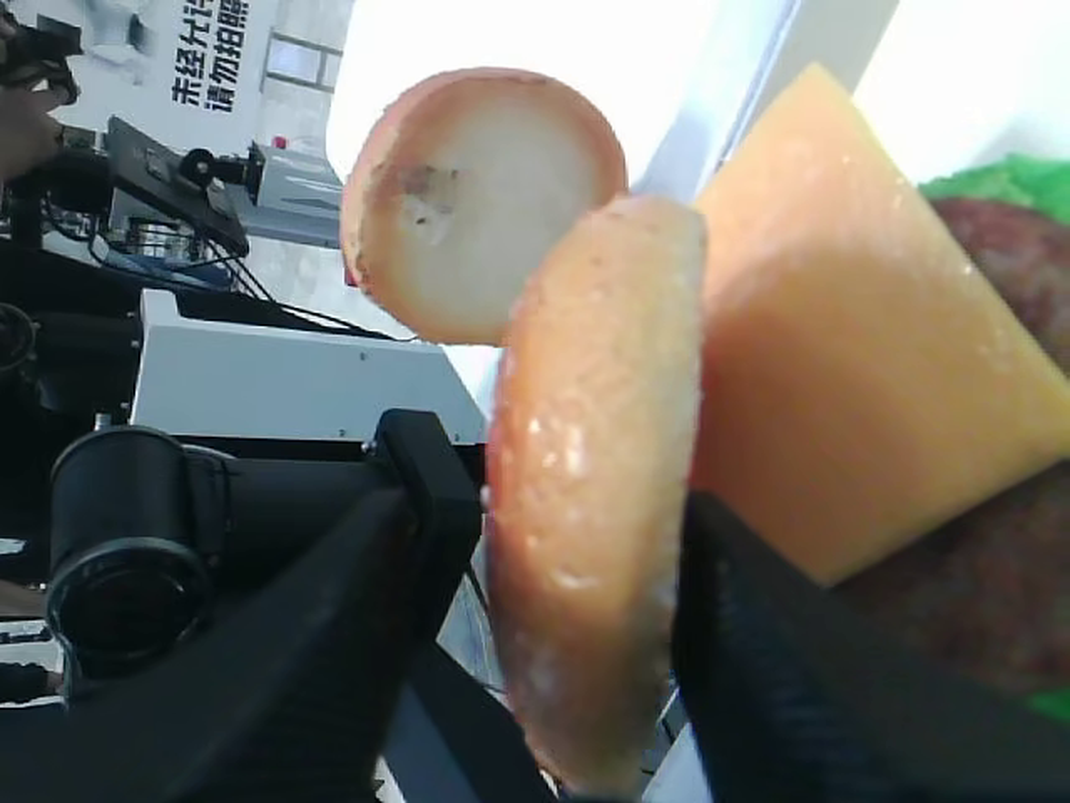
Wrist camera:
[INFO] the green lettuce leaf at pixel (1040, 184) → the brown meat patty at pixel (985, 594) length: 2.9 inches
